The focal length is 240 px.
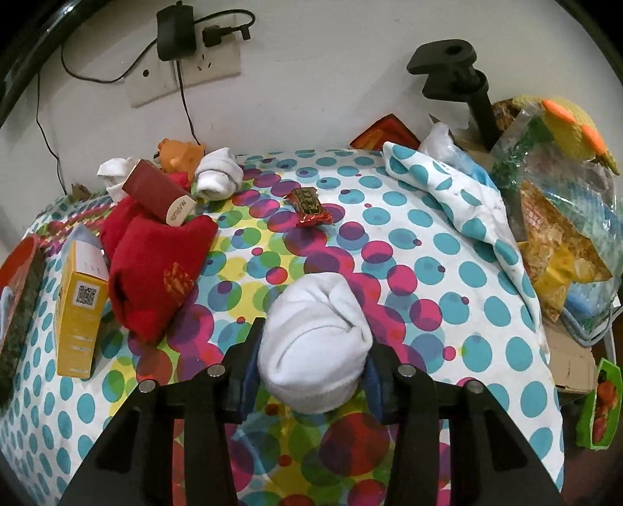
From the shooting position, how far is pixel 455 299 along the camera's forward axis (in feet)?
0.46

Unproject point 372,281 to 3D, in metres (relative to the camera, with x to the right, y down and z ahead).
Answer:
(0.040, 0.012, 0.153)

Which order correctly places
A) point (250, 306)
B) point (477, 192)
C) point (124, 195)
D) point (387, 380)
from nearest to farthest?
point (387, 380) < point (250, 306) < point (477, 192) < point (124, 195)

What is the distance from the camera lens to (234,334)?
0.438ft

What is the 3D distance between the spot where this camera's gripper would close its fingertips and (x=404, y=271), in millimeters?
75

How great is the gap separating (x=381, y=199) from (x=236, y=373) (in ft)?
0.63

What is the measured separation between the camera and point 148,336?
0.382 ft

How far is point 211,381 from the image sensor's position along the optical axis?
7.0cm

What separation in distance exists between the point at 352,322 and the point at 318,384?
0.03 m

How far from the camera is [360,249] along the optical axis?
6.78 inches

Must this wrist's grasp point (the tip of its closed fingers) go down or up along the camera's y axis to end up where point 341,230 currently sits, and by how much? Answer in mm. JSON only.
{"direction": "up", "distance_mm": 63}

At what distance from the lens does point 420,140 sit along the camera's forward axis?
10.80 inches

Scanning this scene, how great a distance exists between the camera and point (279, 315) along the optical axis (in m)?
0.10

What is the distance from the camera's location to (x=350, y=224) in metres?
0.19

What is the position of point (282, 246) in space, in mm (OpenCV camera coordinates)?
(-21, -13, 177)

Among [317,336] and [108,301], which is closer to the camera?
[317,336]

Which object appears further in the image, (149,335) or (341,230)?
(341,230)

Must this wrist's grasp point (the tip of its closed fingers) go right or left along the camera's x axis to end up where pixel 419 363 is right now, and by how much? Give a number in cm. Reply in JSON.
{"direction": "right", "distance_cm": 5.9}

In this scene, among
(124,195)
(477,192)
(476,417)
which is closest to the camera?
(476,417)

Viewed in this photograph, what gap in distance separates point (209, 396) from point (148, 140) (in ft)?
1.21

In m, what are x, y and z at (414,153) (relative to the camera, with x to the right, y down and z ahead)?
(0.099, -0.106, 0.197)

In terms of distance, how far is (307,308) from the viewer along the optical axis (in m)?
0.09

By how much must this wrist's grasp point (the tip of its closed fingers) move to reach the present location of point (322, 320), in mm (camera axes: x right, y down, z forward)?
(3, -16, -46)

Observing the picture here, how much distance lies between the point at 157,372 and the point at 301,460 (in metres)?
0.10

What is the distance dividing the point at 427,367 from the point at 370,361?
5.4cm

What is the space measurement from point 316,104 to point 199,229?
0.21 m

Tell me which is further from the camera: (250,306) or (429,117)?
(429,117)
